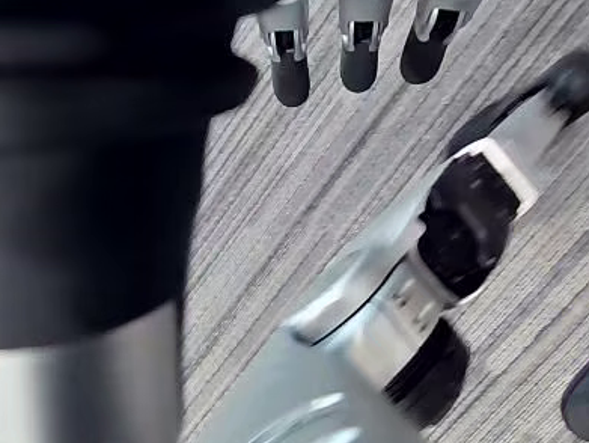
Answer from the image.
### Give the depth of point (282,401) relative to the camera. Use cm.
19.2 cm, roughly.

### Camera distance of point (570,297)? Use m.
Somewhere near 0.531 m.

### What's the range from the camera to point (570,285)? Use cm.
52.9 cm from the camera.

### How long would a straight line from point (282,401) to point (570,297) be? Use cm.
About 47.0 cm, straight-line.

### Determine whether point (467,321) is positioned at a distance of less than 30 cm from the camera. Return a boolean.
False

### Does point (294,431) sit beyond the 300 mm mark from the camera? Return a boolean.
False

